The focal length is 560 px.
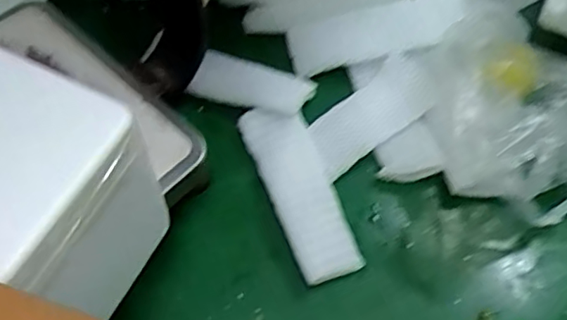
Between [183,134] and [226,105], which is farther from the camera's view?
[226,105]

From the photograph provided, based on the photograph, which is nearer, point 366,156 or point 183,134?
point 183,134

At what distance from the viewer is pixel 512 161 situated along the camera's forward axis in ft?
1.62

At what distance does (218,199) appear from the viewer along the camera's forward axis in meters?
0.64

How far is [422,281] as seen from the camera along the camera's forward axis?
59.4 cm

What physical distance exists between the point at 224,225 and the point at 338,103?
19.8cm

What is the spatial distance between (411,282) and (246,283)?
6.82 inches

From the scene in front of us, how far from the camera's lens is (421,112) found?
0.65 m

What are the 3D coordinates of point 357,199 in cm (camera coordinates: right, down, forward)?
(8.3, 4.4, 63.0)

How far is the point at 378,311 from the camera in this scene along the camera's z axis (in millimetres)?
573

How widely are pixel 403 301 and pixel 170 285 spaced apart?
0.24 m

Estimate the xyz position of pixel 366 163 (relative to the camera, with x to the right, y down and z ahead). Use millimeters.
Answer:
(94, 4, 640)

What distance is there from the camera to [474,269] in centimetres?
60.7

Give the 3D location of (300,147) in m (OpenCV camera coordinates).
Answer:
(0.019, -0.014, 0.642)

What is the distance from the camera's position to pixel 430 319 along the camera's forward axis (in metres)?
0.57

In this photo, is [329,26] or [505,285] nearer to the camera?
[505,285]

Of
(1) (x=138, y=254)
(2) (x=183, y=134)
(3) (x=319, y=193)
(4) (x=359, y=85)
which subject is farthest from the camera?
(4) (x=359, y=85)

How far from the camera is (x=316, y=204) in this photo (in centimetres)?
60.8

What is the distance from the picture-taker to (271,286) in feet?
1.89

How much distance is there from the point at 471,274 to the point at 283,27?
1.222 ft

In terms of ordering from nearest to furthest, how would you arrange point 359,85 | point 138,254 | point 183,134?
point 138,254
point 183,134
point 359,85

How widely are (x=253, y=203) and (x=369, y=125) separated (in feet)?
0.53

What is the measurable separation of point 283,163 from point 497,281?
0.26 metres
